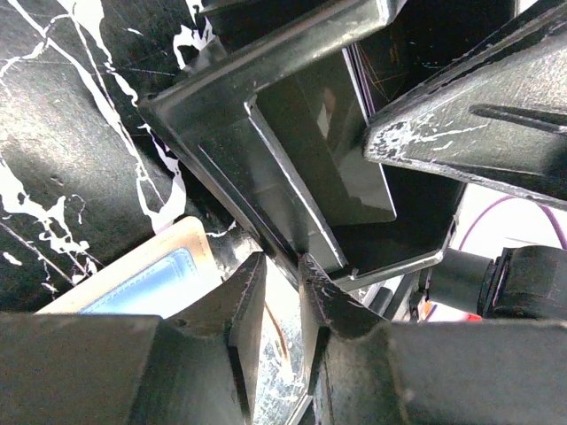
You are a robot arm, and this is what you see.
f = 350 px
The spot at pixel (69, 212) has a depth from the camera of 0.106 m.
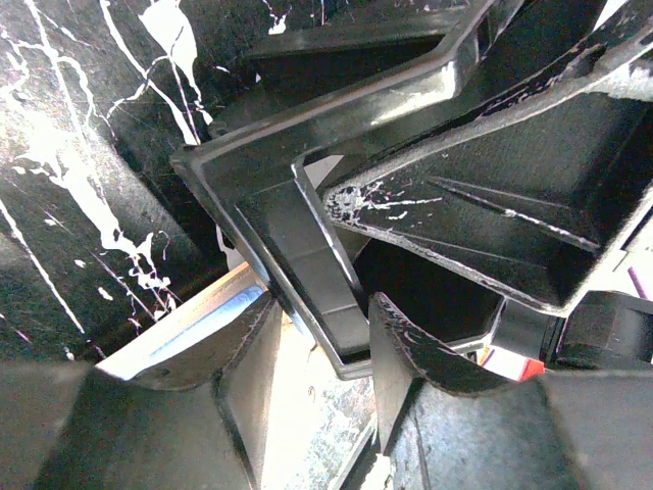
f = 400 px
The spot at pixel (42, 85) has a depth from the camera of 0.093 m.
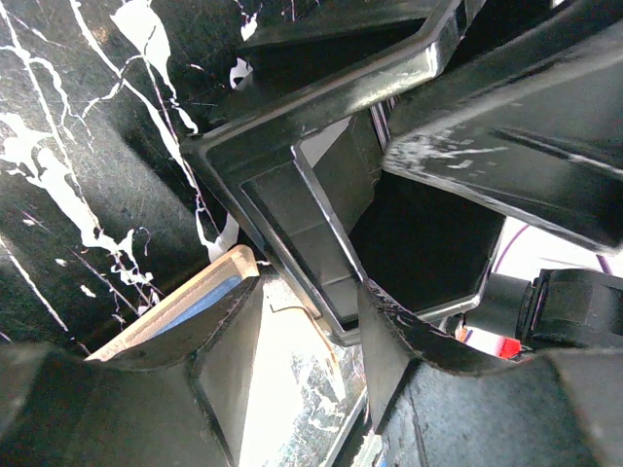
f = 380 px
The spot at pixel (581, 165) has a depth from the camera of 0.113 m.
